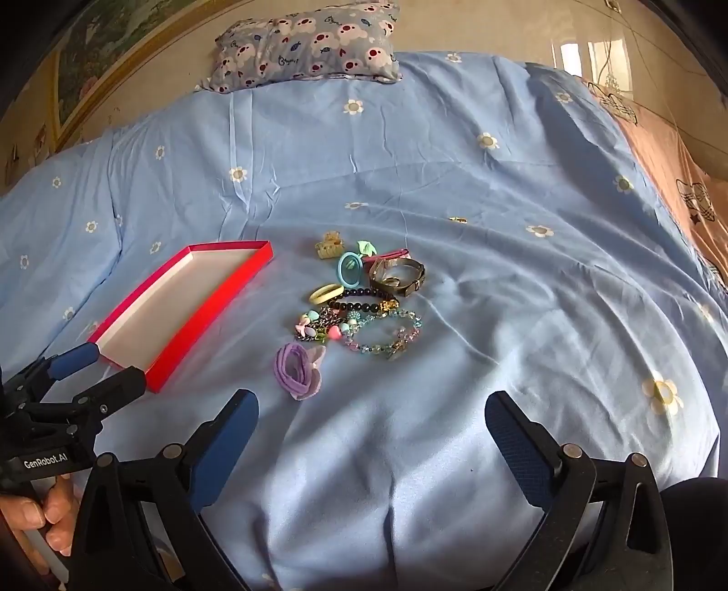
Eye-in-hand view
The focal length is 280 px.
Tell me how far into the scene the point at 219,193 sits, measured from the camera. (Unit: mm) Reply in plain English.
The point at 219,193 has a depth from the camera of 584 mm.

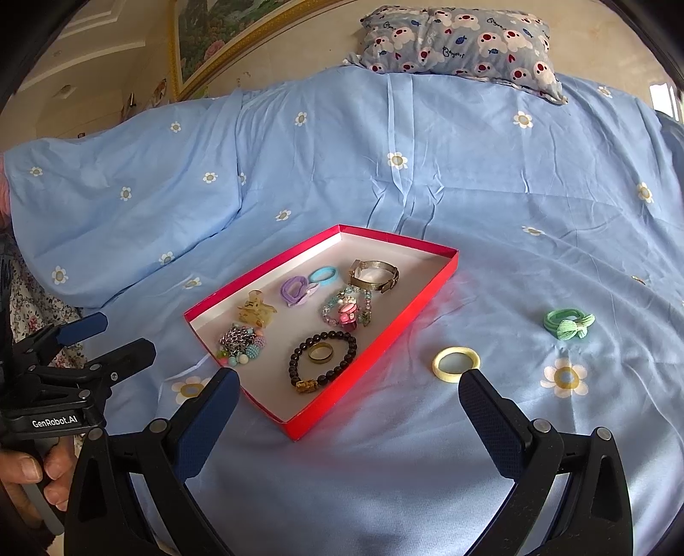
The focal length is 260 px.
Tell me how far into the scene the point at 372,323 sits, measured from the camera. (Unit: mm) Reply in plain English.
The point at 372,323 has a depth from the camera of 256 mm.

